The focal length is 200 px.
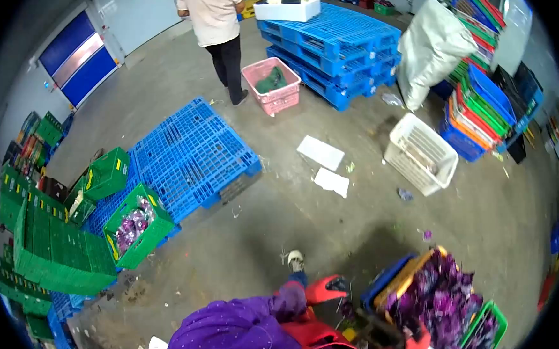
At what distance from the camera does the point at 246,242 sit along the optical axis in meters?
1.25

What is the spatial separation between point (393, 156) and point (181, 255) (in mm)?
1730

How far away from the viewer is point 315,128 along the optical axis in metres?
1.61

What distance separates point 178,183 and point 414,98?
2.20 m

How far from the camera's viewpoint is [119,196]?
4.316 ft

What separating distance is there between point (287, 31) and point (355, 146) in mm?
1111

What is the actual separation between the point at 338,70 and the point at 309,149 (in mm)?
657

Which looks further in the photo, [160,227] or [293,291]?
[160,227]

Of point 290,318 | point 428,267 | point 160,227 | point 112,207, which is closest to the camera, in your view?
point 290,318

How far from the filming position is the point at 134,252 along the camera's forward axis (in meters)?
0.99

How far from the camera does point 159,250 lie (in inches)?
48.49

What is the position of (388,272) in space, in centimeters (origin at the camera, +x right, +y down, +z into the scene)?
(66.2, 59.8, 95.5)

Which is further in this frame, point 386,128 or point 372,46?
point 386,128

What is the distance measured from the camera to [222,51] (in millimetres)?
1414

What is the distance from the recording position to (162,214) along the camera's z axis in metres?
1.14

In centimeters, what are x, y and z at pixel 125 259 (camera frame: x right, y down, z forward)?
(-104.9, 59.0, 93.9)

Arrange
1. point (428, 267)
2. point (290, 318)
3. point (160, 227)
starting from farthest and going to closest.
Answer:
1. point (160, 227)
2. point (428, 267)
3. point (290, 318)

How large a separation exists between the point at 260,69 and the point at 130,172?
1584 millimetres

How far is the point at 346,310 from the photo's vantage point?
962 millimetres

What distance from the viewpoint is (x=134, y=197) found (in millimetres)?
1176

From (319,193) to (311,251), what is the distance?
407 mm

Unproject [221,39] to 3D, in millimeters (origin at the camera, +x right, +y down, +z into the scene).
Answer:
(-427, -1007, 1162)

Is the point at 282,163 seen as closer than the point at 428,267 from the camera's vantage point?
No
